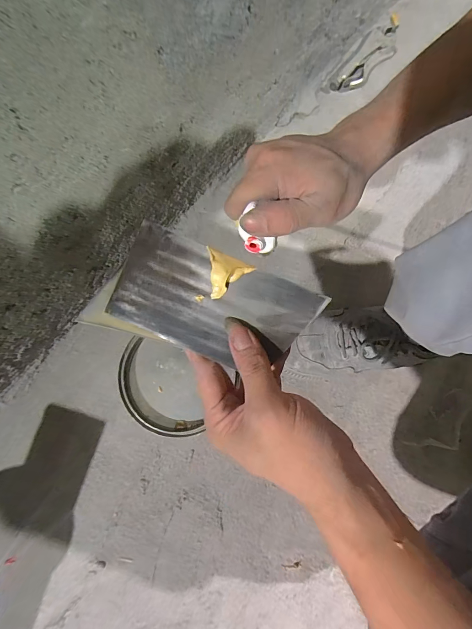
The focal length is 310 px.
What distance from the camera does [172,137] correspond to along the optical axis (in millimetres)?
387

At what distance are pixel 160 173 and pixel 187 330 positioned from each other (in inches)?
11.15

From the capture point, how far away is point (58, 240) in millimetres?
348

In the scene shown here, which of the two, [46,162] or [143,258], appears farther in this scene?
[46,162]

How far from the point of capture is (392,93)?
0.243 m

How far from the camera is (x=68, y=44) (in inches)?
9.04

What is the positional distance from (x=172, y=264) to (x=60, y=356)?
1.176 feet

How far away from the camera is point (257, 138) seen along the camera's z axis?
1.833 ft

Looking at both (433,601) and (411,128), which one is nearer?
(433,601)

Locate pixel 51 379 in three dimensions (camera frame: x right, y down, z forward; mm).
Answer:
(-281, 99, 478)

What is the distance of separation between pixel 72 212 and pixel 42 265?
0.233ft

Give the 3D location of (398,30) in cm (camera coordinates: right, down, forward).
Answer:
(33.5, -58.7, 64.7)

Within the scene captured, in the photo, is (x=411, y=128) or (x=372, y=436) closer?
(x=411, y=128)

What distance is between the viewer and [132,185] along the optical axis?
0.387 meters

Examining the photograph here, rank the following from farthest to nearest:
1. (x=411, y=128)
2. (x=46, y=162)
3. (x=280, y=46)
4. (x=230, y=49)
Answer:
(x=280, y=46)
(x=230, y=49)
(x=46, y=162)
(x=411, y=128)

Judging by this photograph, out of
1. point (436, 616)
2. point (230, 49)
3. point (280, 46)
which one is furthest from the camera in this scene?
point (280, 46)

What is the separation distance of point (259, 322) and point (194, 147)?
1.068 ft

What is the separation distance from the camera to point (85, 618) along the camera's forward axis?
0.423 m

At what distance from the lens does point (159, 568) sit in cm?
43.6

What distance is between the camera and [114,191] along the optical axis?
1.206ft

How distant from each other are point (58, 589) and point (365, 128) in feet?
2.126

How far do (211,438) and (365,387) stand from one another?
1.192ft

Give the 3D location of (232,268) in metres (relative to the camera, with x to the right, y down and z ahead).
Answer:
(-0.003, -0.033, 0.222)
